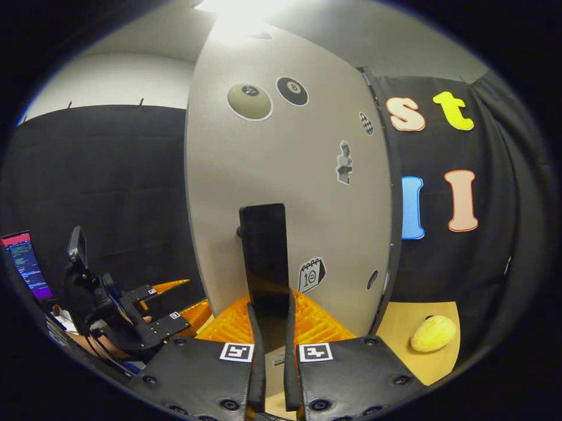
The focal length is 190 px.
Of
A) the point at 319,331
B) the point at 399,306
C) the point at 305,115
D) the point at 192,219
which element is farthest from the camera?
the point at 399,306

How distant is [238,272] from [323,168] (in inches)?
5.37

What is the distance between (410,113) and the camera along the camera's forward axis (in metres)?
0.614

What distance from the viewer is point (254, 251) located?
106mm

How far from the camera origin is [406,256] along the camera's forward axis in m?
0.664

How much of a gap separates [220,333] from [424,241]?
858mm

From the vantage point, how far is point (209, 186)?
11.8 centimetres

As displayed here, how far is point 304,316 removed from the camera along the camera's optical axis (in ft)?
0.321

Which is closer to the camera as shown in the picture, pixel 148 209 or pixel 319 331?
pixel 319 331

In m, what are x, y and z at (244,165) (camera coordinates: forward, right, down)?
(0.135, -0.027, -0.038)

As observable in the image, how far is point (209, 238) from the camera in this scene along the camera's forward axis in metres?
0.113

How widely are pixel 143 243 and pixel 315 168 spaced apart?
2.581 ft

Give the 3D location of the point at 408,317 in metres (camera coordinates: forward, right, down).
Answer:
(0.515, 0.541, 0.497)

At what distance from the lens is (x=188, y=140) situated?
4.25 inches

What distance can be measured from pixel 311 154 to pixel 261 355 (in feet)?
0.591

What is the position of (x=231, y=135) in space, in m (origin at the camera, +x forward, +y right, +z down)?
(0.129, -0.037, -0.066)

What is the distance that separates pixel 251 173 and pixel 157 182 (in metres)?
0.743

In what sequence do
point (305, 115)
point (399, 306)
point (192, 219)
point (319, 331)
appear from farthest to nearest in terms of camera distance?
1. point (399, 306)
2. point (305, 115)
3. point (192, 219)
4. point (319, 331)

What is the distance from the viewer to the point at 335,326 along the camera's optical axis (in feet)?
0.269

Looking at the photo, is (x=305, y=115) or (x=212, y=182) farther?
(x=305, y=115)

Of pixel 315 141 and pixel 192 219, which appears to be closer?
pixel 192 219

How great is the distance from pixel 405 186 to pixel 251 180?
765mm

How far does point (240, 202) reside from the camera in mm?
134
